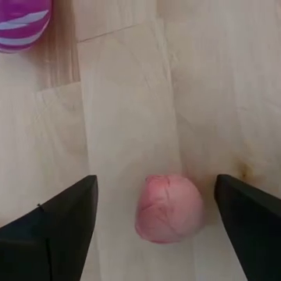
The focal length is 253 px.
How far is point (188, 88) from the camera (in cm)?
11.4
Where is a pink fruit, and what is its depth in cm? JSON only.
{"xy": [169, 208], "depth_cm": 9.3}
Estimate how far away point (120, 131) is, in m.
0.124
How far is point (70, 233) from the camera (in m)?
0.073
